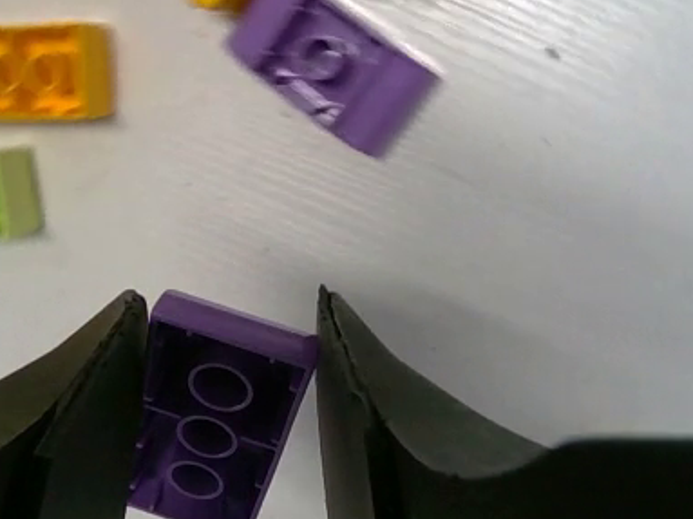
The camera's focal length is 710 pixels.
| closer: the spot at pixel (20, 273) or the spot at pixel (170, 348) | spot at pixel (170, 348) |
| the spot at pixel (541, 232) / the spot at pixel (170, 348) distance (centimeters) | 13.7 |
| camera-to-spot at pixel (161, 339) distance (centimeters) | 13.9 |
| range to the spot at pixel (377, 351) (centimeters) | 11.1 |
| the spot at pixel (541, 232) depth (from camera) (centimeters) | 23.3 |
| range the spot at pixel (53, 368) to the spot at pixel (161, 339) (centimeters) | 4.3 |
| range the spot at pixel (20, 273) to the spot at pixel (565, 500) (centimeters) | 27.5 |
